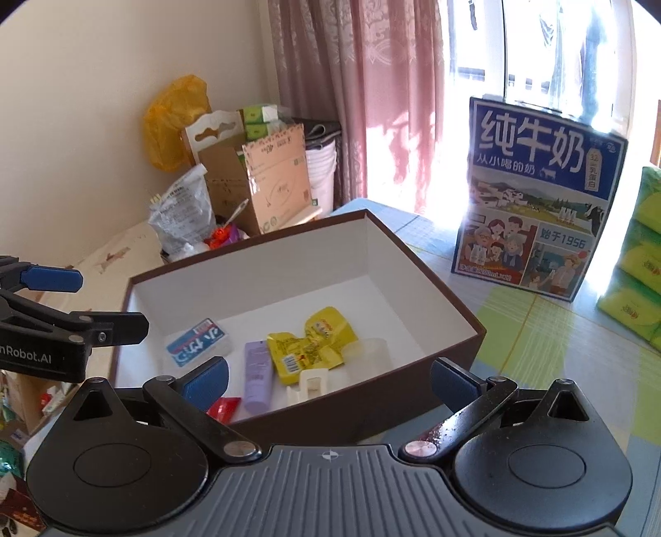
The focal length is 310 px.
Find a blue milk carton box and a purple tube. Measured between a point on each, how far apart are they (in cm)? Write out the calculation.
Blue milk carton box: pixel (536, 198), depth ≈ 33.4 cm
Purple tube: pixel (258, 375), depth ≈ 33.5 cm
Gap across the image ≈ 41.8 cm
Depth gap = 33.5 − 33.4 = 0.1 cm
Total distance = √(gap across the image² + depth gap²) = √(41.8² + 0.1²) = 41.8 cm
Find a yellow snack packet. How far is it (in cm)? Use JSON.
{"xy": [310, 345], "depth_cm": 37.2}
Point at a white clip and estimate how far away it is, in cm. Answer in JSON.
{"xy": [310, 384], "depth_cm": 32.1}
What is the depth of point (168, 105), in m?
1.11
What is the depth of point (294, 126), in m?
1.20
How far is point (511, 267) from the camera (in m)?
0.42
